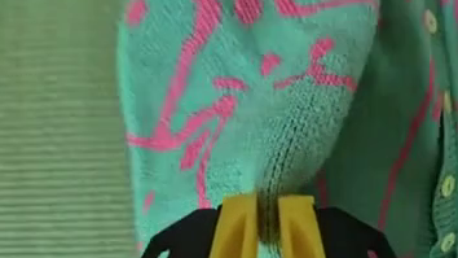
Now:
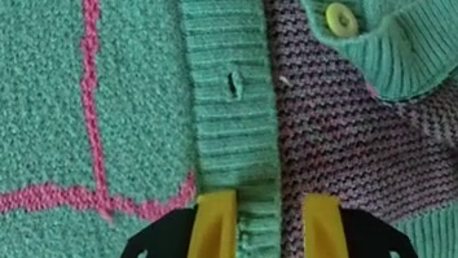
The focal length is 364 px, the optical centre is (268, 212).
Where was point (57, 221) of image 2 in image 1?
hidden
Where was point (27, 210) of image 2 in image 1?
hidden
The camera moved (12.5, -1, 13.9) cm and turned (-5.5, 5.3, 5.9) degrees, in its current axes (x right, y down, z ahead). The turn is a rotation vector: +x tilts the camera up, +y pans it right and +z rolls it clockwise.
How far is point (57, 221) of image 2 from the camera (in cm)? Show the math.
In image 1: hidden, so can't triangulate
Estimated depth ≈ 13.2 cm
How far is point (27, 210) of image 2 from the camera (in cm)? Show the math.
In image 1: hidden, so can't triangulate
Estimated depth ≈ 12.7 cm
